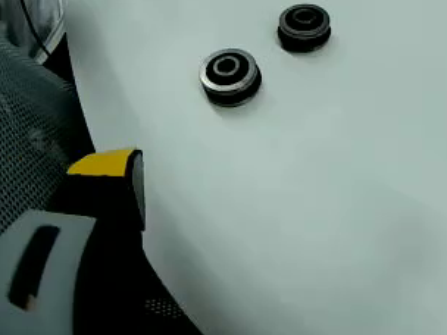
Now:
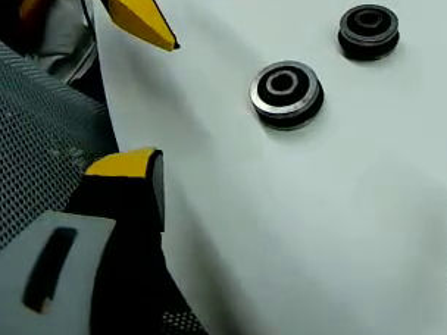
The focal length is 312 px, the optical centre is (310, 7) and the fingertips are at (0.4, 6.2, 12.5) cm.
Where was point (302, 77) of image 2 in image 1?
[243, 62]
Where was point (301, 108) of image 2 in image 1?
[240, 87]
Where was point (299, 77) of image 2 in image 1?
[240, 62]
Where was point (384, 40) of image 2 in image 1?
[317, 34]
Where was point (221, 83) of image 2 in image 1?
[174, 62]
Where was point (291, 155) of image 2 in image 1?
[232, 128]
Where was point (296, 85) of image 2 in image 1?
[237, 69]
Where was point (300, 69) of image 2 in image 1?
[242, 56]
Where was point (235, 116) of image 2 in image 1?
[185, 92]
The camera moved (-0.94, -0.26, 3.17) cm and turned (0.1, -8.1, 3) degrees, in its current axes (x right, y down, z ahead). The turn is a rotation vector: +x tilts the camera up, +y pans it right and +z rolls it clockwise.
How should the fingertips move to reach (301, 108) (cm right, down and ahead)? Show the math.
Same point in image 1: (240, 87)
Lens distortion: small
Corrected for the turn = (240, 87) rotated by (-0.1, 8.1, -3) degrees = (289, 88)
Disparity in y = 88 - 108 = -20 px
Pixels from centre = 88 - 7 = 81 px
Depth = (focal length × move down - pixels from centre × move ahead) / disparity = (312 × (-0.26) - 81 × 3.17) / (-20) = (-81.12 - 256.77) / (-20) = -337.89 / (-20) = 16.9 cm
Right of the camera ≈ -0.5 cm
Down from the camera ≈ 5.7 cm
From the fingertips = (right, down, depth) - fingertips = (-0.5, 5.7, 16.9) - (0.4, 6.2, 12.5) = (-0.9, -0.5, 4.4) cm
Is that point where the fingertips would close? no
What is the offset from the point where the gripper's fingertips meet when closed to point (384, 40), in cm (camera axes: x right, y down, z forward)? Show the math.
Same point in image 1: (317, 34)
Lens distortion: too large to triangulate
Estimated depth ≈ 20.2 cm
Right of the camera = (x - centre x) × depth / focal length = (384 - 310) × 20.2 / 312 = 4.8 cm
Down from the camera = (y - centre y) × depth / focal length = (40 - 7) × 20.2 / 312 = 2.1 cm
From the fingertips = (right, down, depth) - fingertips = (4.8, 2.1, 20.2) - (0.4, 6.2, 12.5) = (4.4, -4.1, 7.7) cm
Is that point where the fingertips would close? no
